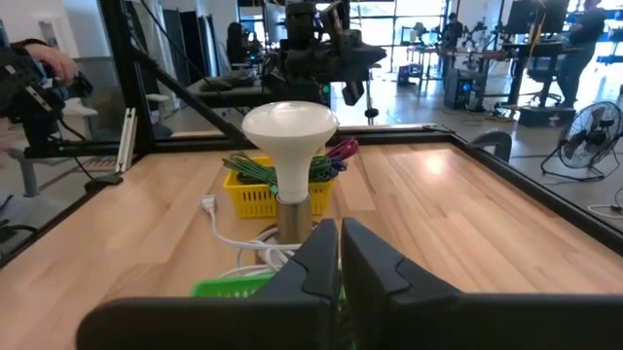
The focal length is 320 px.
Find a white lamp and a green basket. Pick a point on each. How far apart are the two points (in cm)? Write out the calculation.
White lamp: at (288, 127), depth ≈ 28.2 cm
Green basket: at (240, 287), depth ≈ 25.6 cm
Gap in the image plane ≈ 13.8 cm
Depth gap = 28.2 - 25.6 = 2.6 cm
Distance = √(gap in the image plane² + depth gap²) = √(13.8² + 2.6²) = 14.0 cm
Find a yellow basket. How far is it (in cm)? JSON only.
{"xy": [251, 195], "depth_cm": 43.1}
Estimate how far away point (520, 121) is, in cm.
419.2
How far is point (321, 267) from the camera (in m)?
0.069
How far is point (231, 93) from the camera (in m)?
1.169
